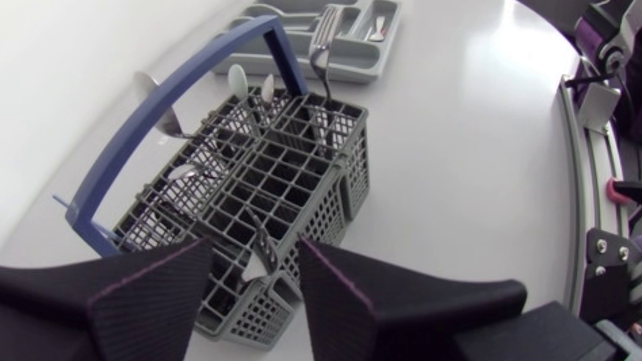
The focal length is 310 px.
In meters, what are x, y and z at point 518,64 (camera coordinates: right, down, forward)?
(0.365, -0.197, 0.442)

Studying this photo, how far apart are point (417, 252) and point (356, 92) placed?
26.3cm

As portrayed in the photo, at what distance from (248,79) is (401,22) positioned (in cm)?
34.1

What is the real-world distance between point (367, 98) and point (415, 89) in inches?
3.01

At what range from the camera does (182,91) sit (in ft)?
0.539

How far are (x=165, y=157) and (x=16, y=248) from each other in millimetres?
410

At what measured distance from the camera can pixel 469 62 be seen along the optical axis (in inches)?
18.16

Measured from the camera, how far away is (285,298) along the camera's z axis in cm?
26.0

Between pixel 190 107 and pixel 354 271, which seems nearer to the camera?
pixel 354 271

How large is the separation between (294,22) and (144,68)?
40.5 cm

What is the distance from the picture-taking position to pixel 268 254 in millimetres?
182

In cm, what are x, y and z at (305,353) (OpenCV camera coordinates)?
(-0.9, 16.4, 25.9)

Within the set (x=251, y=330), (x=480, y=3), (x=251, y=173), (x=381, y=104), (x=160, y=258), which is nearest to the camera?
(x=160, y=258)

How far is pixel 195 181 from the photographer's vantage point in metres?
0.236

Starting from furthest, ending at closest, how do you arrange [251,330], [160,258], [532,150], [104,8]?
[104,8]
[532,150]
[251,330]
[160,258]

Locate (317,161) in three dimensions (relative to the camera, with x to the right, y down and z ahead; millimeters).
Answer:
(-2, -14, 235)

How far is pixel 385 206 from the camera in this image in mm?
339

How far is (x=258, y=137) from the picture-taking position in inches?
10.25

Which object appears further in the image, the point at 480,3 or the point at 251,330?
the point at 480,3

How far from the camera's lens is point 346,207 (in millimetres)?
301

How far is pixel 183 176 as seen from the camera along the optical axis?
23.2cm

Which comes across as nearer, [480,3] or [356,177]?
[356,177]

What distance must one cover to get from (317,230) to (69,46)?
65.7 centimetres
